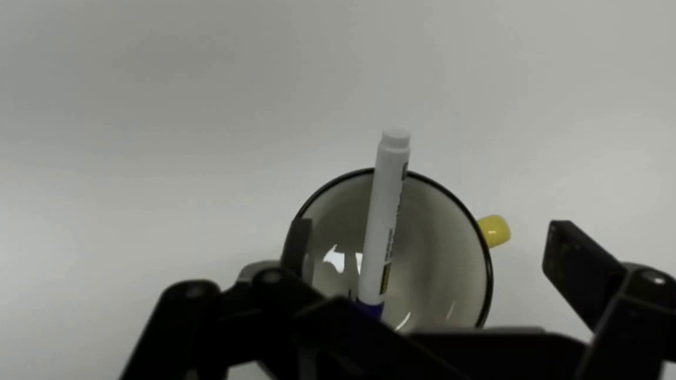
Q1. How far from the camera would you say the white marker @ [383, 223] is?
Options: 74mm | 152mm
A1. 152mm

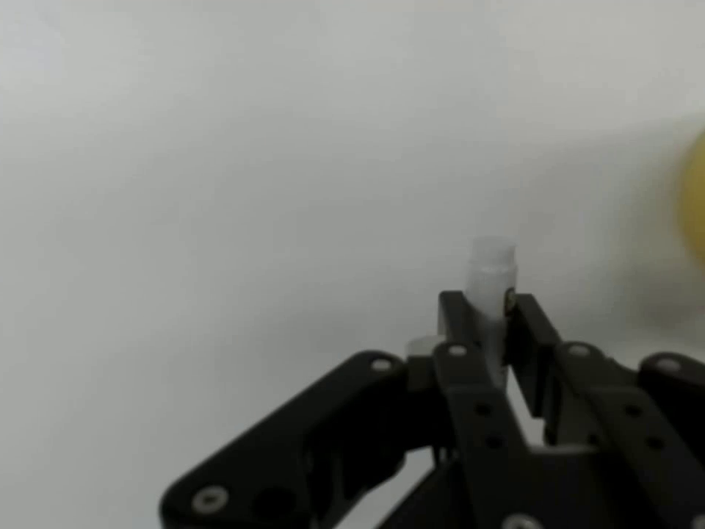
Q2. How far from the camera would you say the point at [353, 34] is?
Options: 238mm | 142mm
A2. 238mm

